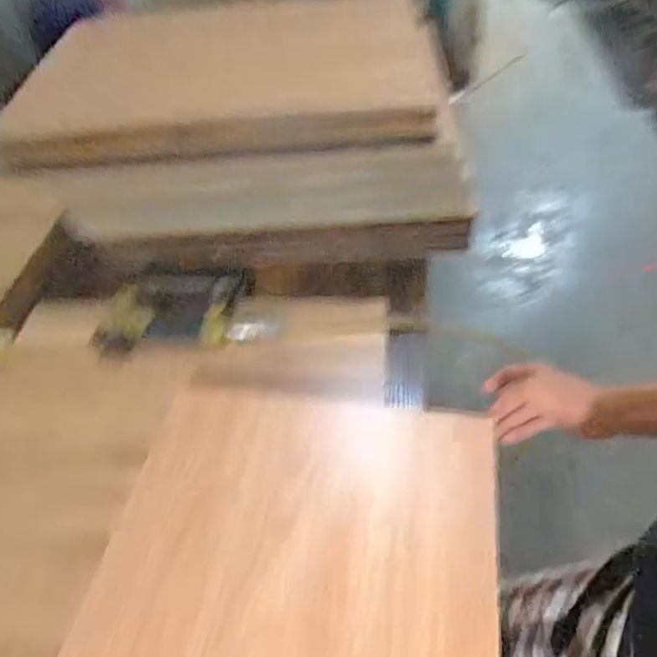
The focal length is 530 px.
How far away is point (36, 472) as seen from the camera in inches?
24.14

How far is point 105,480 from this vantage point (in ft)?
1.958

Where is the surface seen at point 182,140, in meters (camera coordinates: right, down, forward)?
(-0.178, -0.231, 0.655)

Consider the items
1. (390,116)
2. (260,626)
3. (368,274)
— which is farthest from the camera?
(368,274)

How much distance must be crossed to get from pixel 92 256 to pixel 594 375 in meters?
1.868

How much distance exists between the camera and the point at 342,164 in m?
0.670

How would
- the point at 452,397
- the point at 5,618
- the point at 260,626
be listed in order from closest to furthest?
the point at 260,626 → the point at 5,618 → the point at 452,397

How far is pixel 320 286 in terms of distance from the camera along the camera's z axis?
2.720ft

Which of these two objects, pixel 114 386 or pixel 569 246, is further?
pixel 569 246

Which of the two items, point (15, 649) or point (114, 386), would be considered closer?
point (15, 649)

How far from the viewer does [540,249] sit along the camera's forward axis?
209.1 cm

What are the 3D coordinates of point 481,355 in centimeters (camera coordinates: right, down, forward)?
(20.2, 3.5, 69.6)

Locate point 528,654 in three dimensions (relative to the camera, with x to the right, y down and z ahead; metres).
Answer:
(0.202, 0.329, 0.531)

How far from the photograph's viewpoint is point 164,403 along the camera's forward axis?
0.625m

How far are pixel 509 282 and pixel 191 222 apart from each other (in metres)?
1.414

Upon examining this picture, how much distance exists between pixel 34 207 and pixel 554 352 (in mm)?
1763

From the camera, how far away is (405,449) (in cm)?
55.6

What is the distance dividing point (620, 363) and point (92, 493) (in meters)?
1.982

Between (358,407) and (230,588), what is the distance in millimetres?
215

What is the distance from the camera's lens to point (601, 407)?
481mm

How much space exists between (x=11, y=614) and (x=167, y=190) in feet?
1.674

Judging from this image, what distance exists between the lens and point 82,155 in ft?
2.231

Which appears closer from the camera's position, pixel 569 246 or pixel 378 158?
pixel 378 158
